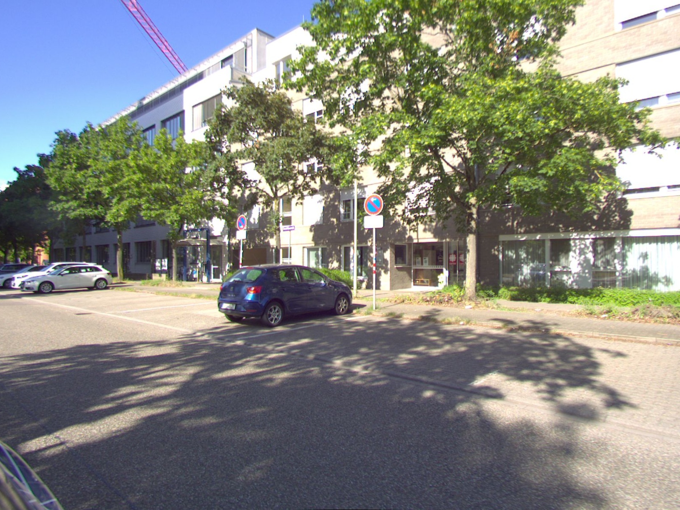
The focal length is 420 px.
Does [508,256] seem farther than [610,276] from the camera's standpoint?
Yes

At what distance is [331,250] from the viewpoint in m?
24.0

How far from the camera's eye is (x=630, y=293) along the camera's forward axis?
12003mm

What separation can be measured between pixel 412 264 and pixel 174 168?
13.3 m

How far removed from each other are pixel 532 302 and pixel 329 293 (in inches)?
252

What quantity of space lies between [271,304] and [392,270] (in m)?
12.2

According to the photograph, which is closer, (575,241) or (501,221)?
(575,241)

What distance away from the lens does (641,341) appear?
24.1 ft

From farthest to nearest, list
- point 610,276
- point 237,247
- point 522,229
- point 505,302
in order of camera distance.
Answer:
point 237,247 → point 522,229 → point 610,276 → point 505,302

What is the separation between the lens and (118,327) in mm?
10577

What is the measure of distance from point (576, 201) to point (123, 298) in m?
18.9

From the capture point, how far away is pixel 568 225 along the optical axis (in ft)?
51.0

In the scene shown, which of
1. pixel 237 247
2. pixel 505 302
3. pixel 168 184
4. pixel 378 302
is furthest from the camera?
pixel 237 247

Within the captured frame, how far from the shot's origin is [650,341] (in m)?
7.34

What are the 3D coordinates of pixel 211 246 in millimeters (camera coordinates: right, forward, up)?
(-9240, 30647, 605)

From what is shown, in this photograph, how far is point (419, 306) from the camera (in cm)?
1264

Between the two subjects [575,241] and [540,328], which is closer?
[540,328]

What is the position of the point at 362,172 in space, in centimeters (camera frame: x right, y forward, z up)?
(76, 1382, 263)

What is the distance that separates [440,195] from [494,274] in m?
5.03

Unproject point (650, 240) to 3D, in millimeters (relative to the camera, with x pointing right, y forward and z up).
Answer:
(10562, 14138, 491)

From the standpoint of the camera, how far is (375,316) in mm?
11576

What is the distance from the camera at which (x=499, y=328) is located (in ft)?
29.9

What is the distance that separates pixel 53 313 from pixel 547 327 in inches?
586
